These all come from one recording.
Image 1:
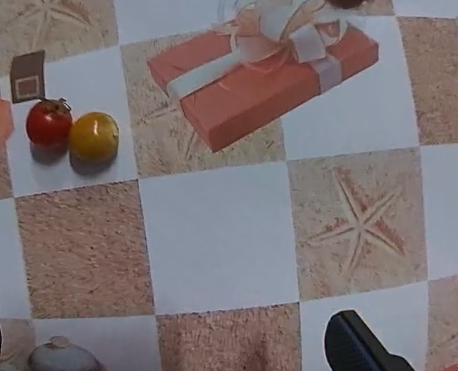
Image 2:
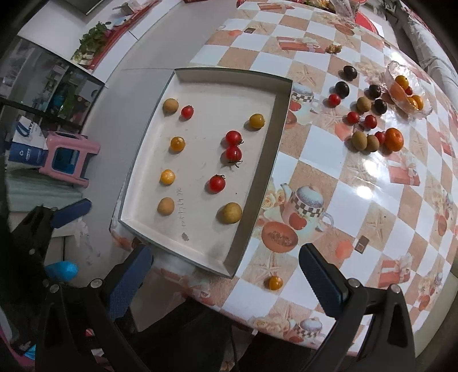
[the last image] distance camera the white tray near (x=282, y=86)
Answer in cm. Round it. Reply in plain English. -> Roughly 22 cm from the viewpoint.
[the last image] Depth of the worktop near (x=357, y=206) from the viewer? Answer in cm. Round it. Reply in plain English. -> The worktop near (x=357, y=206) sits about 20 cm away.
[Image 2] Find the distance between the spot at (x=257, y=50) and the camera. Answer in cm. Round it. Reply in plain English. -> That's 25 cm.
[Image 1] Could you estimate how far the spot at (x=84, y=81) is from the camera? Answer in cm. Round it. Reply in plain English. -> 17 cm, roughly.
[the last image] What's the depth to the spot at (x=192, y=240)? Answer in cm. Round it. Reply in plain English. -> About 26 cm.
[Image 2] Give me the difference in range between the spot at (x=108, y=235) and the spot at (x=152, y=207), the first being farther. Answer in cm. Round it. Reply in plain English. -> That's about 75 cm.
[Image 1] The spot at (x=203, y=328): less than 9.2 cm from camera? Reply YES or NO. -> NO
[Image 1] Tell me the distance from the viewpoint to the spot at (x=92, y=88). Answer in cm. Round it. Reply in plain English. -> Somewhere near 17 cm.
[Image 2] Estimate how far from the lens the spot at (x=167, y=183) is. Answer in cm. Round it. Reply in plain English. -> Roughly 26 cm.
